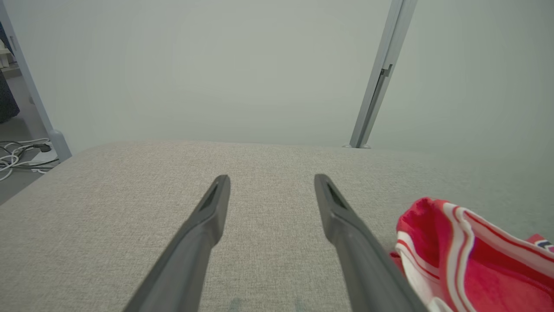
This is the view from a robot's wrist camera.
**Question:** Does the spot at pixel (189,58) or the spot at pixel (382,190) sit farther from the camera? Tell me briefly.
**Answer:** The spot at pixel (189,58).

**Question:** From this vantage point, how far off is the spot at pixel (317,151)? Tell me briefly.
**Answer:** Looks like 0.394 m.

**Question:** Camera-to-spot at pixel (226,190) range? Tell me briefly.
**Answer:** Maybe 0.093 m.

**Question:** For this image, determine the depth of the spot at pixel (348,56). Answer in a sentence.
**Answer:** It's roughly 0.594 m from the lens.

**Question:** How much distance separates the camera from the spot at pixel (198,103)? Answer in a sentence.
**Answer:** That's 0.637 m.

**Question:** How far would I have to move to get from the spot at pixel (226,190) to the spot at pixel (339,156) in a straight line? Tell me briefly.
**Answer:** ~0.319 m

